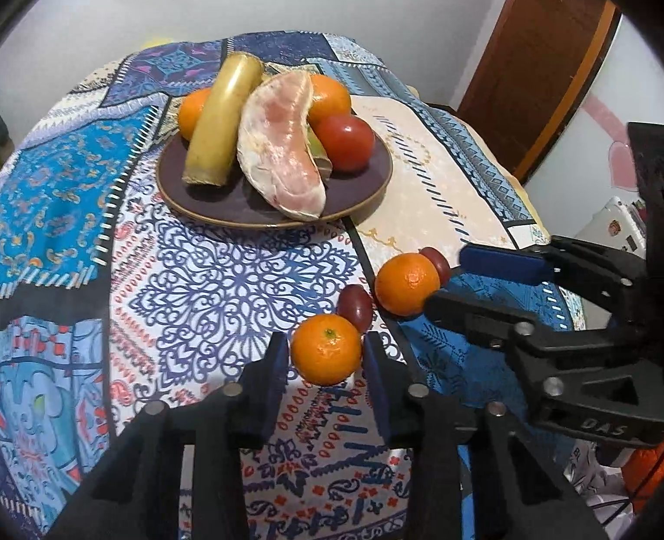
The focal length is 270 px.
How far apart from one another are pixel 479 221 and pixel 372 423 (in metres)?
0.201

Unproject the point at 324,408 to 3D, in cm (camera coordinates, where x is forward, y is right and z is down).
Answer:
(11.6, -0.3, 6.6)

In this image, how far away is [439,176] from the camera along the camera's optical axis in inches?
9.66

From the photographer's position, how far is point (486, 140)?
1.611 m

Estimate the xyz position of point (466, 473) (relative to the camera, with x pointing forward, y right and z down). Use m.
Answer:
(0.099, 0.073, 0.109)

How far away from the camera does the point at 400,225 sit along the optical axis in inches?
7.68

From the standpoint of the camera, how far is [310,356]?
0.113m

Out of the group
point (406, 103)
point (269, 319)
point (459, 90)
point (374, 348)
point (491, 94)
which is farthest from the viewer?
point (459, 90)

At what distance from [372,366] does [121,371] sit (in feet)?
0.430

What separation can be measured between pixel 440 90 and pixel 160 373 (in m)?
2.319

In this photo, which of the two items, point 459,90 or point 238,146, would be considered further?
point 459,90

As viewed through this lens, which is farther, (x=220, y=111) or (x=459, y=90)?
(x=459, y=90)

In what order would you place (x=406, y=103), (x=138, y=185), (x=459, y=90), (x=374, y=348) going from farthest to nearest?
(x=459, y=90) > (x=406, y=103) > (x=138, y=185) > (x=374, y=348)

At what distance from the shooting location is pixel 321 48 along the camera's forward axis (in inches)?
15.38

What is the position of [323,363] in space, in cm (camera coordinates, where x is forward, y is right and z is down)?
(11.2, -0.4, 4.1)

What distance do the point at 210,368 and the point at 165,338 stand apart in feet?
0.101

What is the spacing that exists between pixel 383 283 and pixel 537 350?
3.43 inches

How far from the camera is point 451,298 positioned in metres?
0.104

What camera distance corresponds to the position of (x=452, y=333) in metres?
0.152

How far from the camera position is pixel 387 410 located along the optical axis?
71 mm

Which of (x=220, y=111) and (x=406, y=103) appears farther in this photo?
(x=406, y=103)

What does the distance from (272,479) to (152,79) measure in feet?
1.625

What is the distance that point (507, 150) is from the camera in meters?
1.467
